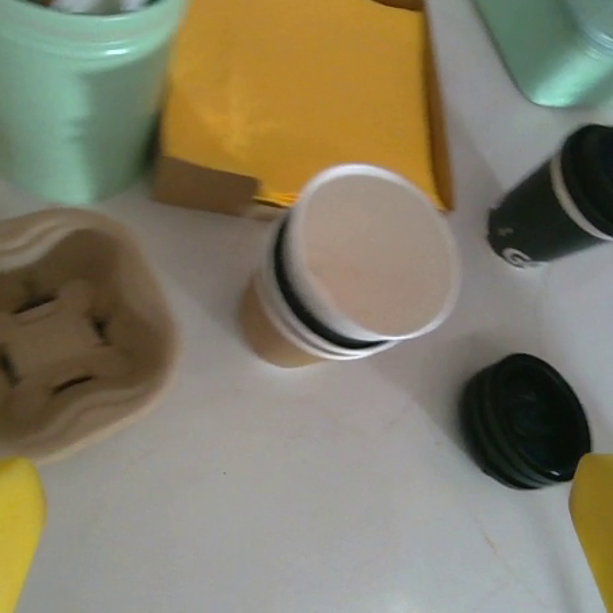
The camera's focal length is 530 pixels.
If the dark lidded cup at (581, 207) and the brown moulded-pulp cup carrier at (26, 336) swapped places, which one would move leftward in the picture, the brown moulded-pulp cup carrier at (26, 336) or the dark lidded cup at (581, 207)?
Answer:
the dark lidded cup
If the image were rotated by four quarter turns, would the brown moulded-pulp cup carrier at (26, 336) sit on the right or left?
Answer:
left
